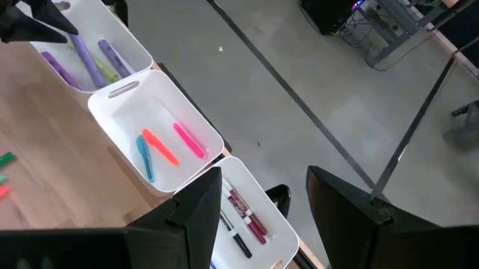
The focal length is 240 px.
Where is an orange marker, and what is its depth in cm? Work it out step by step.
Pixel: (152, 140)
Edges: (142, 131), (179, 164)
Span in pixels = √((179 - 142)² + (164 - 131)²) = 50 px
Actual span ≈ 9.1 cm
Depth = focal length × actual span / span in pixels = 240 × 9.1 / 50 = 43.7 cm
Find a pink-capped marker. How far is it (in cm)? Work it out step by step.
Pixel: (191, 144)
Edges: (173, 124), (203, 157)
Span in pixels = √((203 - 173)² + (157 - 124)²) = 45 px
Actual span ≈ 8.9 cm
Depth = focal length × actual span / span in pixels = 240 × 8.9 / 45 = 47.5 cm
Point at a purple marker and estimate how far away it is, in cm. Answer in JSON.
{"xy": [107, 49], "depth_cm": 47.4}
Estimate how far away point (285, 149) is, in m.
1.665
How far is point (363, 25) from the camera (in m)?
2.878
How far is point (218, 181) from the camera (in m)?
0.093
